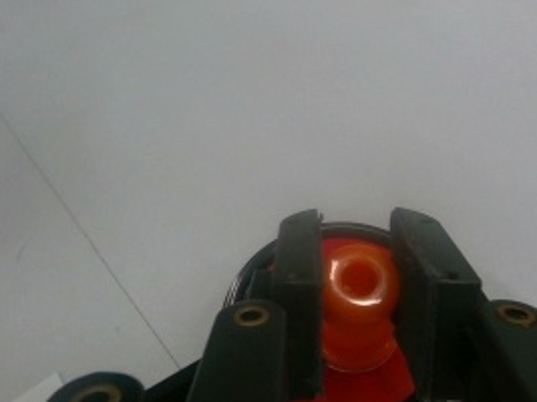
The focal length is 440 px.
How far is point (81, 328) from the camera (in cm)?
13.8
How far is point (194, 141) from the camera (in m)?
0.190
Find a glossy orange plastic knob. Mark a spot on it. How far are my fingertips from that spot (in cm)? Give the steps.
Where the fingertips would meet: at (351, 248), depth ≈ 11.2 cm
Glossy orange plastic knob: at (361, 274), depth ≈ 9.4 cm
Ahead = object depth - fingertip depth = 9.4 - 11.2 = -1.8 cm
Right of the fingertips ≈ 0.1 cm
Down from the fingertips ≈ 0.5 cm
Total distance = √(ahead² + right² + down²) = √((-1.8)² + 0.1² + 0.5²) = 1.9 cm
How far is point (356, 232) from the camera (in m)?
0.124
